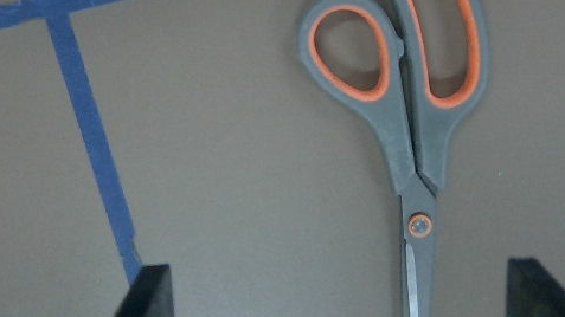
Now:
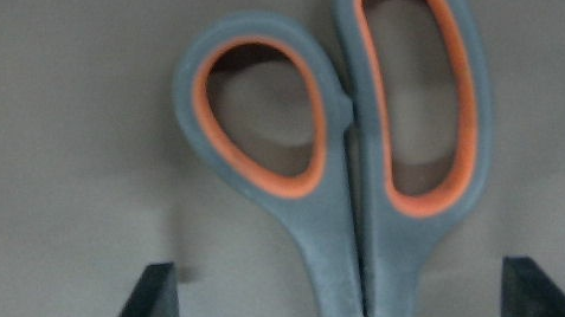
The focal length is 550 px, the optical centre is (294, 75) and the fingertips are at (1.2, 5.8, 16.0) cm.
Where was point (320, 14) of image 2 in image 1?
out of view
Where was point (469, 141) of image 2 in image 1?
[475, 61]
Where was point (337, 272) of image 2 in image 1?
[399, 145]
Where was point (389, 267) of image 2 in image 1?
[430, 141]
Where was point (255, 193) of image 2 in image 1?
[347, 100]
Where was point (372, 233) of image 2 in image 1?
[419, 120]
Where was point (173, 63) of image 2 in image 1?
[293, 25]
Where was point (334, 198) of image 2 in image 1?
[395, 100]
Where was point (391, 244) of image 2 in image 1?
[431, 126]
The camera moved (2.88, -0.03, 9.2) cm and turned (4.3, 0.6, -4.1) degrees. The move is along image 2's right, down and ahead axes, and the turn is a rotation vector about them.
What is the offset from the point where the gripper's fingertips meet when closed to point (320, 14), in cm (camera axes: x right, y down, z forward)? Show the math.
Same point in image 1: out of view, so can't triangulate
Depth ≈ 14.2 cm
Right of the camera = (x - centre x) · depth / focal length = (320 - 294) · 14.2 / 550 = 0.7 cm
Down from the camera = (y - centre y) · depth / focal length = (14 - 75) · 14.2 / 550 = -1.6 cm
Offset = (right, down, depth) - fingertips = (0.7, -1.6, 14.2) - (1.2, 5.8, 16.0) = (-0.5, -7.4, -1.8) cm
Is that point where the fingertips would close? no
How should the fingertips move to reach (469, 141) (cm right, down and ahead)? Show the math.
Same point in image 1: (475, 61)
Lens distortion: small
Without the rotation = (475, 61) rotated by (-4.3, -0.6, 4.1) degrees = (468, 115)
Disparity in y = 115 - 141 = -26 px
Pixels from centre = 115 - 75 = 40 px
Depth = (focal length · move down - pixels from centre · move ahead) / disparity = (550 · (-0.03) - 40 · 9.2) / (-26) = (-16.5 - 368) / (-26) = -384.5 / (-26) = 14.8 cm
Right of the camera = (x - centre x) · depth / focal length = (469 - 294) · 14.8 / 550 = 4.7 cm
Down from the camera = (y - centre y) · depth / focal length = (141 - 75) · 14.8 / 550 = 1.8 cm
Offset = (right, down, depth) - fingertips = (4.7, 1.8, 14.8) - (1.2, 5.8, 16.0) = (3.5, -4.0, -1.2) cm
Is that point where the fingertips would close? no
